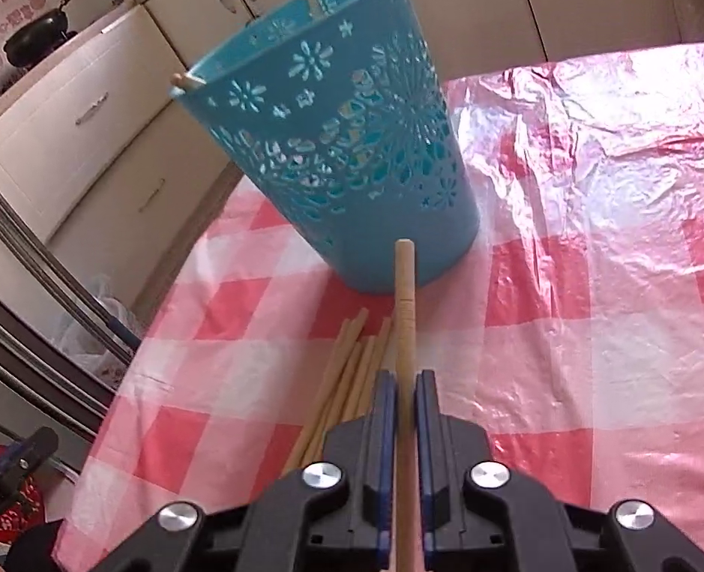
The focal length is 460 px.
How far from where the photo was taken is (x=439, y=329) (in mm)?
237

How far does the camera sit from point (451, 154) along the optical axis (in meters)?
0.230

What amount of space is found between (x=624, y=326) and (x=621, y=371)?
0.024 m

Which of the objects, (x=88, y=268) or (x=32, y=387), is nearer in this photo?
(x=32, y=387)

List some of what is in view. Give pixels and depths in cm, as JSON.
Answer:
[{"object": "single wooden chopstick", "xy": [405, 312], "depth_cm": 13.7}, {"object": "blue cut-out basket", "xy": [347, 162], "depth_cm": 19.8}, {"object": "red-and-white checked tablecloth", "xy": [669, 334], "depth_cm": 16.7}]

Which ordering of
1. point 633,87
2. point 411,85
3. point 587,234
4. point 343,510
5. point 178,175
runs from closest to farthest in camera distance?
point 343,510 → point 411,85 → point 587,234 → point 633,87 → point 178,175

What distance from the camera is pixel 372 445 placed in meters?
0.093

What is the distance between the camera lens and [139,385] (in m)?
0.333

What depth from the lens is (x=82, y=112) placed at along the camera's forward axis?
1.064 metres

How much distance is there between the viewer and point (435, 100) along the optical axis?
208 millimetres

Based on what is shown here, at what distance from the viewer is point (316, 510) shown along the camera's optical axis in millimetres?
75

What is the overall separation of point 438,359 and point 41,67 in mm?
1317

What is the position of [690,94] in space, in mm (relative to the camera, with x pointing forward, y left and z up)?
(246, -241, 139)

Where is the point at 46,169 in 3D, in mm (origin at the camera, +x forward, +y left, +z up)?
(990, 814, 294)

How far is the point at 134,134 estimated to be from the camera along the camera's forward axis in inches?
48.65

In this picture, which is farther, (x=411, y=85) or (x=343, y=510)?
(x=411, y=85)

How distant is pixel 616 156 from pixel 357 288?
0.606 feet
